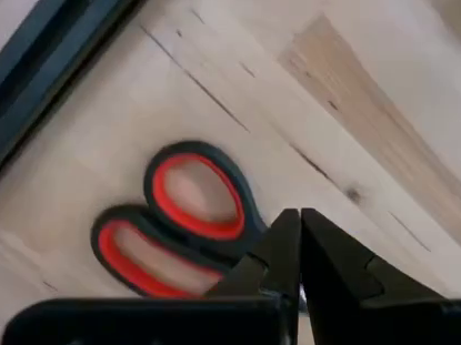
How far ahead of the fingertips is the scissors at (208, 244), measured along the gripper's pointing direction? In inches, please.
The scissors at (208, 244): 1.4 inches.
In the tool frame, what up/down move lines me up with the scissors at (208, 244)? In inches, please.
You'd move 1.1 inches down.
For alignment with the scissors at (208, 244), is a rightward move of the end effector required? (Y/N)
N
